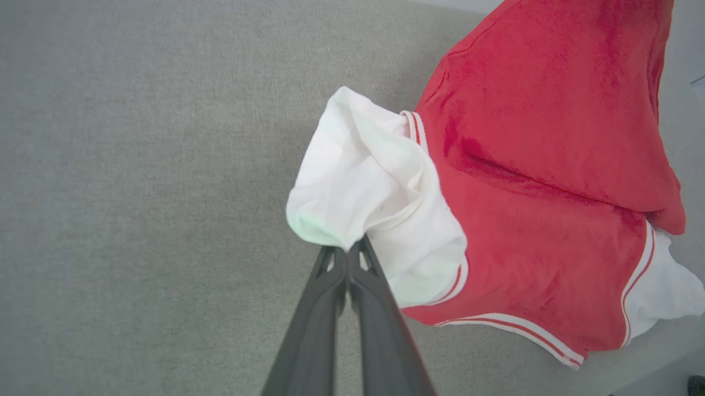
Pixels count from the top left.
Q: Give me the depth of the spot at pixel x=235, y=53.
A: 0.26 metres
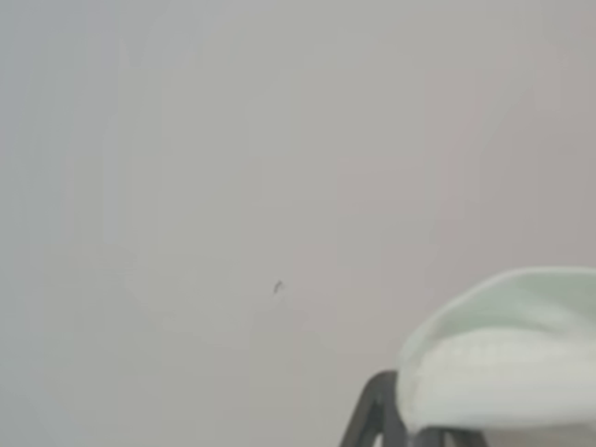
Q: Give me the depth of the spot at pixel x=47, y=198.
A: 0.35 metres
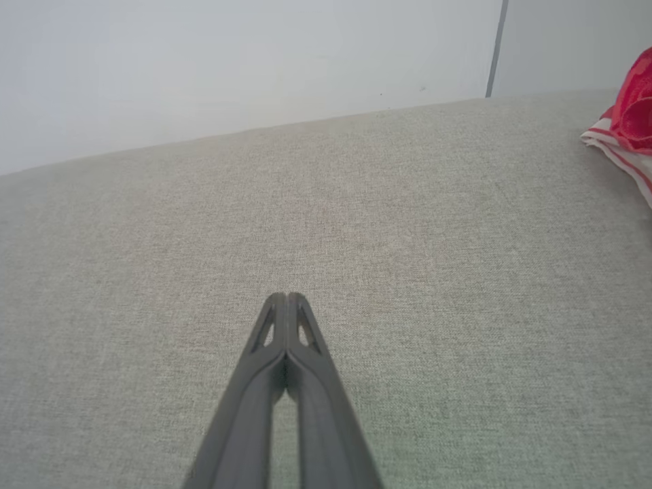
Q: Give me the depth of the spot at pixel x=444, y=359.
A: 0.16 metres
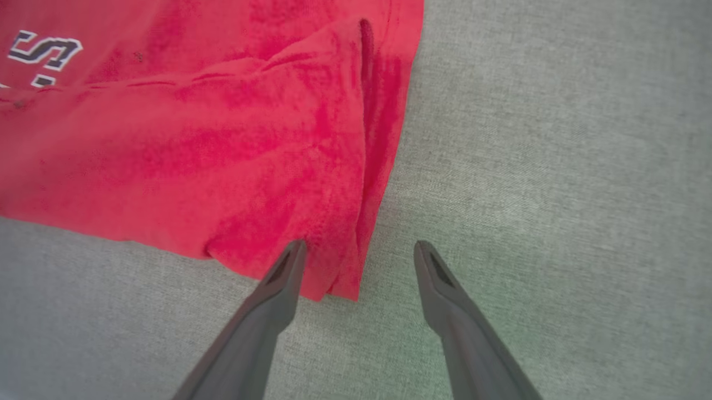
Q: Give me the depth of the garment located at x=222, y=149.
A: 0.13 metres
